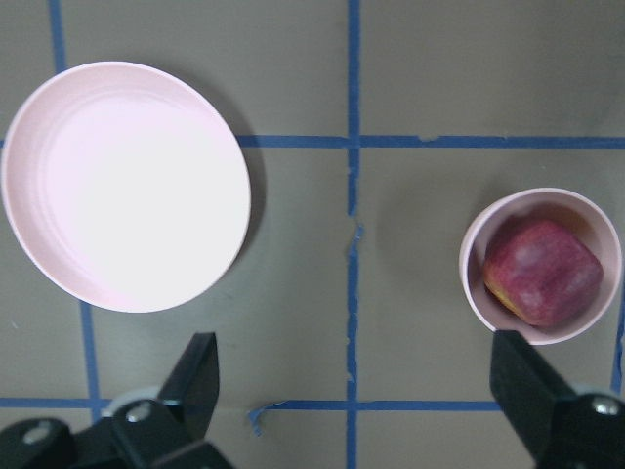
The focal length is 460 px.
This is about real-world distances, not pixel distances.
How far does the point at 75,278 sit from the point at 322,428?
0.258 m

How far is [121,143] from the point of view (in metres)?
0.379

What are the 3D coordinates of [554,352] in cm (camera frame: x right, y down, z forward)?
(21.3, 10.9, 41.5)

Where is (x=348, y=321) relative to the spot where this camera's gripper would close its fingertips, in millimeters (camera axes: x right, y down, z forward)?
(13, 42, 251)

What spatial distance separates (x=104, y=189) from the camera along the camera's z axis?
0.386 meters

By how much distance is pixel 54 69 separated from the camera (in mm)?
374

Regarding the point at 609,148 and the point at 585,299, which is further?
the point at 609,148

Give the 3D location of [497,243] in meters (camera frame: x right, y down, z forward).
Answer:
(0.143, 0.009, 0.369)

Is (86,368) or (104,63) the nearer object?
(104,63)

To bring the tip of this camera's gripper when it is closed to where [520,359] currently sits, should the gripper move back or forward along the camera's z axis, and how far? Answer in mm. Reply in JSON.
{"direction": "back", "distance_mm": 36}

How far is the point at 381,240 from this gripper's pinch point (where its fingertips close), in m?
0.243

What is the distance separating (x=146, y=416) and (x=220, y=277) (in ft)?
1.017

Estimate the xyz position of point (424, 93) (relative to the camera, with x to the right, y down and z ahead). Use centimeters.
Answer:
(8.5, -11.4, 37.5)

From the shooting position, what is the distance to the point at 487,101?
376 mm

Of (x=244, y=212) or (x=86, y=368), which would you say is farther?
(x=86, y=368)

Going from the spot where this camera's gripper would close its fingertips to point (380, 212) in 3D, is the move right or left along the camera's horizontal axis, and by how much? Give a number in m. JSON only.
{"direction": "right", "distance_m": 0.040}

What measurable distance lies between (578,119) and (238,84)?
0.283 metres

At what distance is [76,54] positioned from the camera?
0.372 metres

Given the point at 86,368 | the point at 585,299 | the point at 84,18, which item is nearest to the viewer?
the point at 585,299

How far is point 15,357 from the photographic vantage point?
0.419m

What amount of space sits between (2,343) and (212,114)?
290mm

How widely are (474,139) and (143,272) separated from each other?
30.3 cm

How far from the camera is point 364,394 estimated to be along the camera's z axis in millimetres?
422

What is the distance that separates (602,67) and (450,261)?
0.653 feet

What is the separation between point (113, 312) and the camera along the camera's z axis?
1.346ft

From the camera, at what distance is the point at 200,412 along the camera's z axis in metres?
0.125

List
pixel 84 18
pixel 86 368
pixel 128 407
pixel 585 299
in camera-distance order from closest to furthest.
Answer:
pixel 128 407, pixel 585 299, pixel 84 18, pixel 86 368
